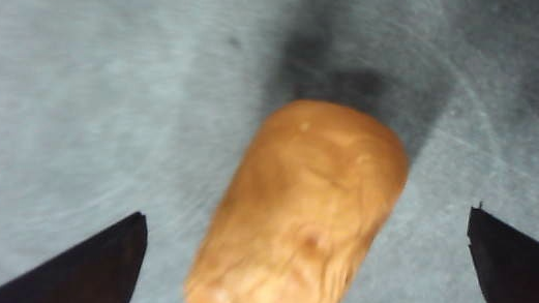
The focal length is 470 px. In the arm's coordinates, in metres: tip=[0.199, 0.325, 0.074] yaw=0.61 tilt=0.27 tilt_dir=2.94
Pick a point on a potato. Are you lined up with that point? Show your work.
Potato: pixel (297, 224)
Where the gripper would land: (310, 226)
Offset right in the image ≈ -0.004 m
Offset up in the image ≈ 0.000 m
Image right, in the arm's axes = (cos(yaw), sin(yaw)) = (cos(0.61), sin(0.61)) = (0.820, 0.573)
Image up, in the arm's axes = (-sin(yaw), cos(yaw)) = (-0.573, 0.820)
Move = offset right · image right + offset up · image up = -0.004 · (0.820, 0.573) + 0.000 · (-0.573, 0.820) = (-0.003, -0.002) m
New position = tip + move = (0.199, 0.325) + (-0.003, -0.002) = (0.196, 0.323) m
Length of the move = √((-0.003)² + (-0.002)²) = 0.004 m
Lined up (within 0.02 m)? 0.004 < 0.02, so yes
